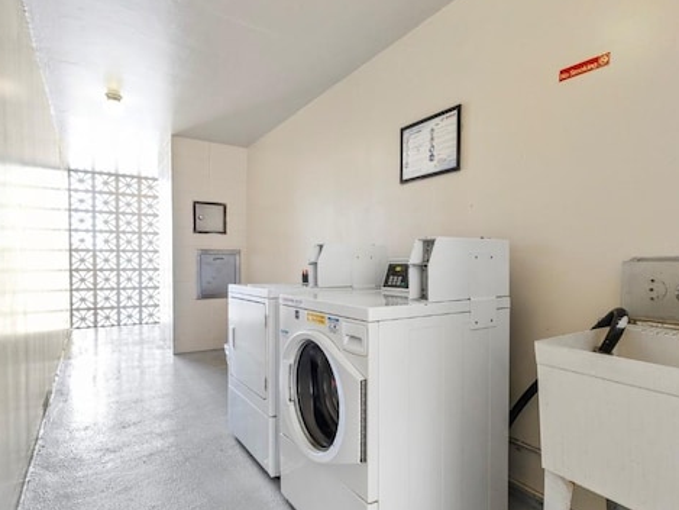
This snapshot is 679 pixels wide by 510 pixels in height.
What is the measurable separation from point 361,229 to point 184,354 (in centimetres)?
323

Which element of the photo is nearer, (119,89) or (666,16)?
(666,16)

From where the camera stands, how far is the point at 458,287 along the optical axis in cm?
160

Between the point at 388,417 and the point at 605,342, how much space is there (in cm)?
79

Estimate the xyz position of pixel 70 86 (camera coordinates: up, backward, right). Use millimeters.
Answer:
(1462, -3719, -2322)

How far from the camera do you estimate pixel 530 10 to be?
1863mm

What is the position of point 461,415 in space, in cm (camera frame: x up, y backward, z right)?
(-67, -157, 51)

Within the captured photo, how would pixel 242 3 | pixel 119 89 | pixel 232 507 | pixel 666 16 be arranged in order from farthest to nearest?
1. pixel 119 89
2. pixel 242 3
3. pixel 232 507
4. pixel 666 16

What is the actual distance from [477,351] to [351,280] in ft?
3.30

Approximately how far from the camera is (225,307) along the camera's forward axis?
17.8 feet

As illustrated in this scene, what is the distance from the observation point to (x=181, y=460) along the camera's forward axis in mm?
2383

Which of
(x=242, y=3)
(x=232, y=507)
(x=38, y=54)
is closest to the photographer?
(x=232, y=507)

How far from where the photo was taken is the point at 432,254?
1541 millimetres

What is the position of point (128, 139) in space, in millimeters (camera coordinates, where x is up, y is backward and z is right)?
(1454, -5343, -2660)

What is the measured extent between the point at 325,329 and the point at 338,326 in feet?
0.34

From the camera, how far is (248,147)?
5534 mm

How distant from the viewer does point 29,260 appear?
2.62 m

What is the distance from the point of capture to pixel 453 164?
2.25 m

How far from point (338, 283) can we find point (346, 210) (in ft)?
3.29

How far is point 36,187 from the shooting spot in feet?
9.65

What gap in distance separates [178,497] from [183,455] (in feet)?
1.47

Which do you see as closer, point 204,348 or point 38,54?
point 38,54

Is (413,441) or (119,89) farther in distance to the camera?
(119,89)
